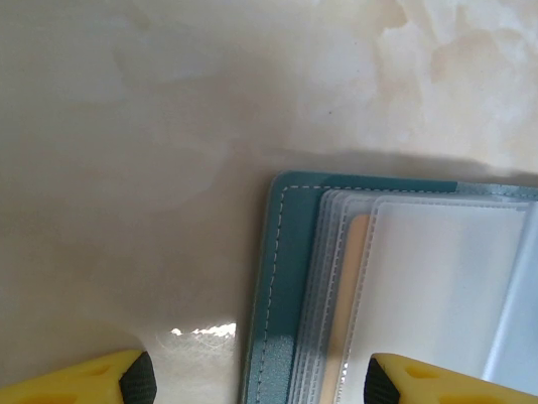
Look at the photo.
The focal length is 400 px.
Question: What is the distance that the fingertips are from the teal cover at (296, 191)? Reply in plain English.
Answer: Approximately 1.7in.

